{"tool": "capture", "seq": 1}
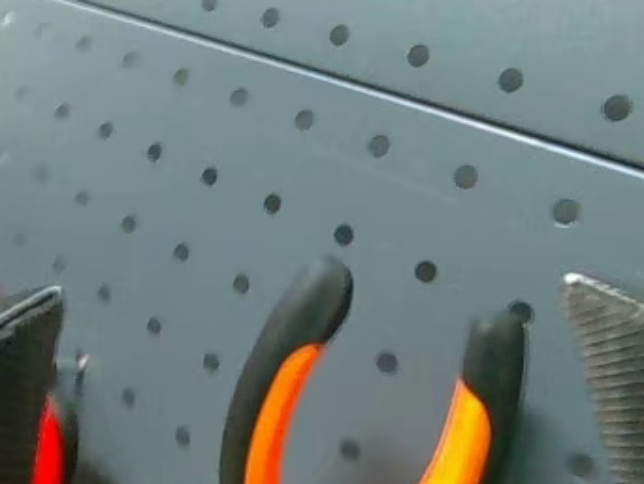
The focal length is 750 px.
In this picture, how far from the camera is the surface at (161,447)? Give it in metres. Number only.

0.216

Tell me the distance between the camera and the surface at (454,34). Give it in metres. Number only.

0.185

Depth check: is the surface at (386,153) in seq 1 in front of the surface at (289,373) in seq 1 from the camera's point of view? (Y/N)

N.

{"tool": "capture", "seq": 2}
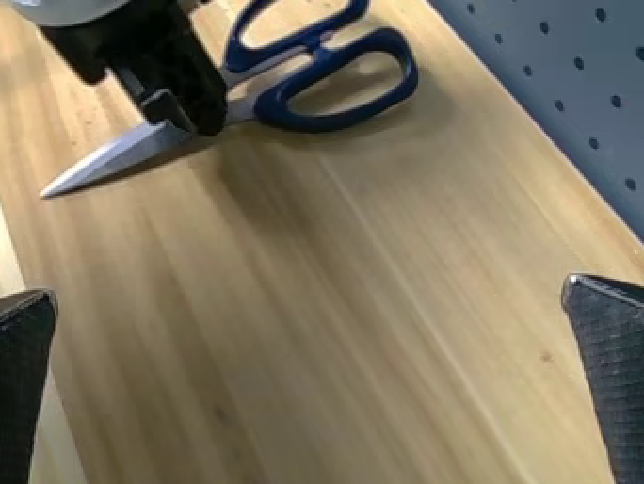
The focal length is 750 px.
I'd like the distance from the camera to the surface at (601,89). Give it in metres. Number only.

0.323

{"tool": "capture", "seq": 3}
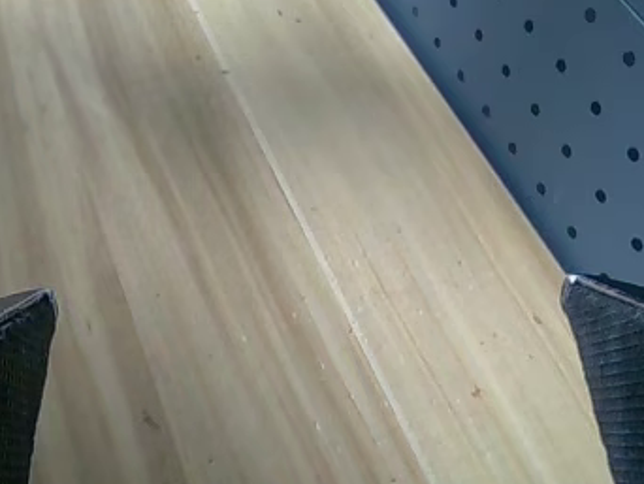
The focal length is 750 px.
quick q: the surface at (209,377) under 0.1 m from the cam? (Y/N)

N.

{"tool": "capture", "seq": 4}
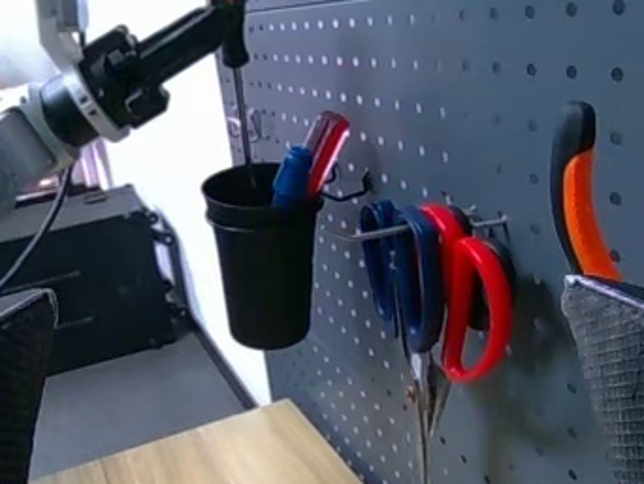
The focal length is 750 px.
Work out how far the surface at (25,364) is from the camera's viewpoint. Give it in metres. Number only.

0.084

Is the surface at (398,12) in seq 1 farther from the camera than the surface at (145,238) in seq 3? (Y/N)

N.

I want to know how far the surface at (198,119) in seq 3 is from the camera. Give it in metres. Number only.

0.334

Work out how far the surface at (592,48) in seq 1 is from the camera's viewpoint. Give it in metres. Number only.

0.170

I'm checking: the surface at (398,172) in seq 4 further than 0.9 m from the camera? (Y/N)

N.

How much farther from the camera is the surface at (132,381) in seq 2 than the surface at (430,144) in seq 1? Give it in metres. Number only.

0.076

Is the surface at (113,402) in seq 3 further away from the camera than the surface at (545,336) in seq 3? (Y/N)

N.

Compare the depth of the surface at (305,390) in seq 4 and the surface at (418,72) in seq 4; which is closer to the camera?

surface at (418,72) in seq 4

